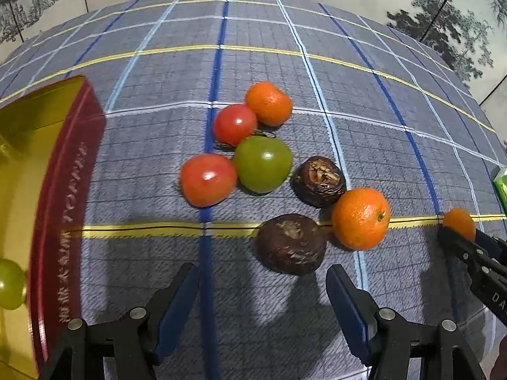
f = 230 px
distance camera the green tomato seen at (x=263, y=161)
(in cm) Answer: 13.2 centimeters
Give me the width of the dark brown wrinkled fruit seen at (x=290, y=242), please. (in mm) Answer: 39 millimeters
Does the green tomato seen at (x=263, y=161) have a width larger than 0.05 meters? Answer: No
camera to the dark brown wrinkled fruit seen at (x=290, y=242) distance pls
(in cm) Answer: 11.9 centimeters
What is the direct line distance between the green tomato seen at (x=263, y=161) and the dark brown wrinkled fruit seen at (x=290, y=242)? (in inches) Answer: 1.9 inches
